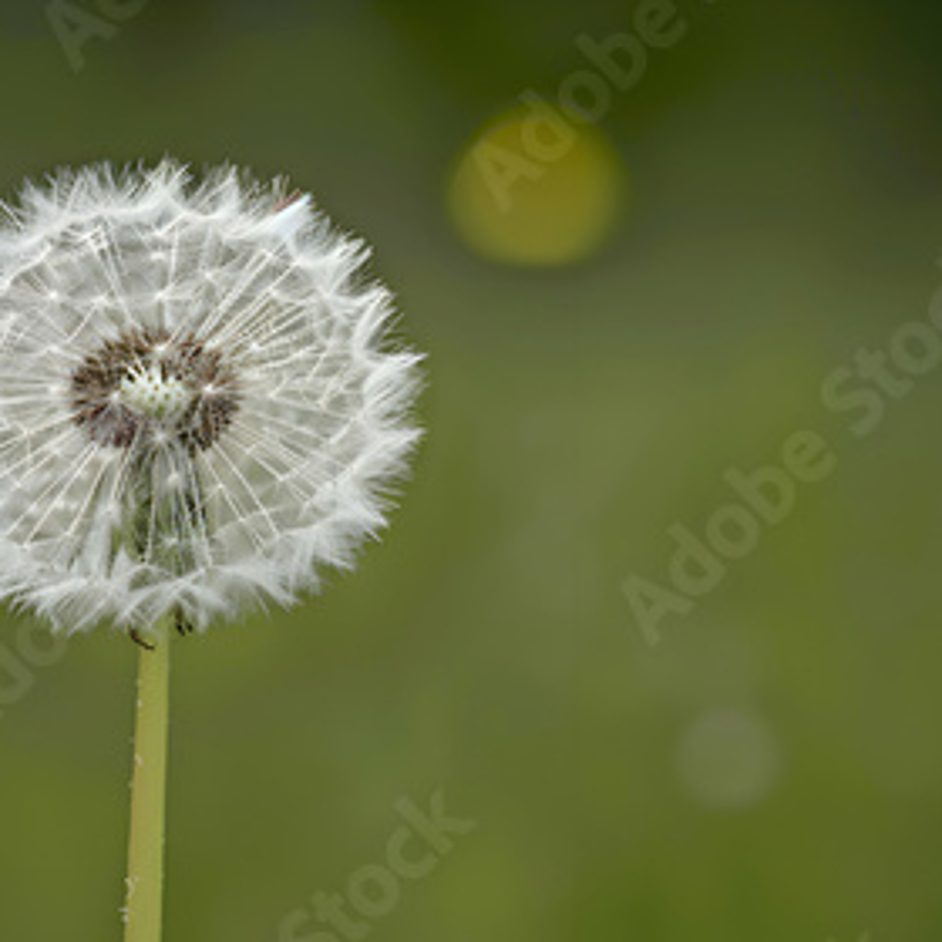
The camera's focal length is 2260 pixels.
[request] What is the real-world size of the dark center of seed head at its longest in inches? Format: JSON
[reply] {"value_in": 0.5}
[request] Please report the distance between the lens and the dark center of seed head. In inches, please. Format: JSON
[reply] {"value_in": 7.3}
